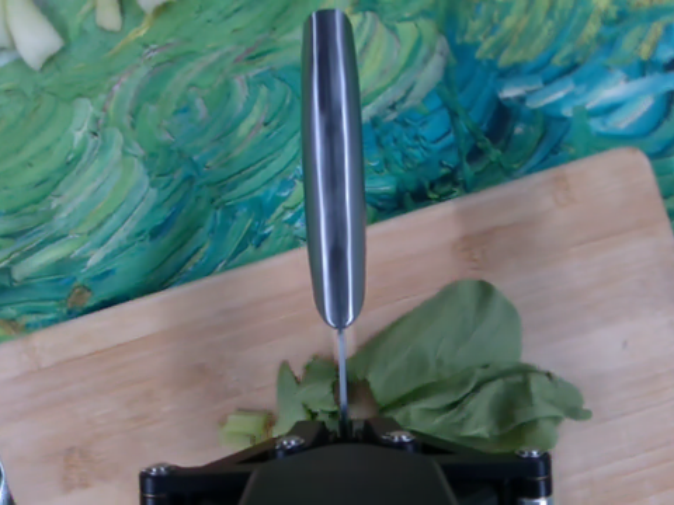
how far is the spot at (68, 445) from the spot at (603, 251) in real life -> About 241 mm
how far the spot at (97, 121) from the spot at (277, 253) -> About 111 mm
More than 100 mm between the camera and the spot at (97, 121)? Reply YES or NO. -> YES
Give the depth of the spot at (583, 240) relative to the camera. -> About 218 mm
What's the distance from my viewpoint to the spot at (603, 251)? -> About 218 mm
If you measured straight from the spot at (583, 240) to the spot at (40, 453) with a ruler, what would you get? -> About 248 mm
